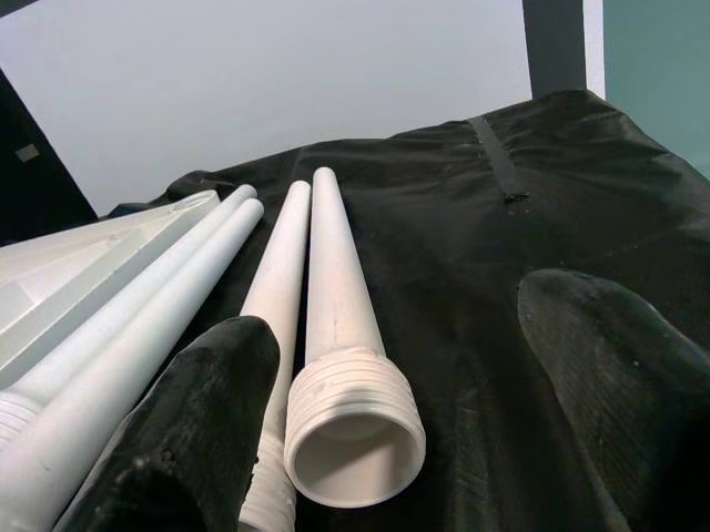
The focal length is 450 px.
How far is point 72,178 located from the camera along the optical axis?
2.738 ft

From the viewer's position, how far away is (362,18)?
609 millimetres

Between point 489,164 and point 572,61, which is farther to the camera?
point 572,61

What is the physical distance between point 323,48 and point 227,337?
0.64 meters

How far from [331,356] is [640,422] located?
0.11 m

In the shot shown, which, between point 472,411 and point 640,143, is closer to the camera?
point 472,411

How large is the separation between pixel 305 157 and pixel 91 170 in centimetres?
47.9

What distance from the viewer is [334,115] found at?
2.198 feet

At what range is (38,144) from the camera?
0.83 m

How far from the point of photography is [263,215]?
42.6cm

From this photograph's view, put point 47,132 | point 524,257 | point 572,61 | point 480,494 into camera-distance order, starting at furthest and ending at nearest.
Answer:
point 47,132
point 572,61
point 524,257
point 480,494

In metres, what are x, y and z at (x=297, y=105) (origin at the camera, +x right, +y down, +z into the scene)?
(-0.087, -0.236, 0.677)

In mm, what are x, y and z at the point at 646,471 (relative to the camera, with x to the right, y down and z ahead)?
(41, 29, 63)

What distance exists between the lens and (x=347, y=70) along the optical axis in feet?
2.10

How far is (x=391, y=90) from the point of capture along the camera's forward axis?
25.12 inches

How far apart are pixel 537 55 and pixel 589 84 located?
3.05 inches

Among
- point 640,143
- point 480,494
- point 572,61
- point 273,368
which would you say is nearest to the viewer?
point 273,368

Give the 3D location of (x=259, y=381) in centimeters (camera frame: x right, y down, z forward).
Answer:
(-1.9, 2.3, 8.8)

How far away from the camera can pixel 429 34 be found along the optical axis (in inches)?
23.59

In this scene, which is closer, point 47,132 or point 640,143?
point 640,143

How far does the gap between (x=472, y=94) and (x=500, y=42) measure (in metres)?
0.07

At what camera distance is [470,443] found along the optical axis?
5.96 inches

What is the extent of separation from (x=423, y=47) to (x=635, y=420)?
629 millimetres
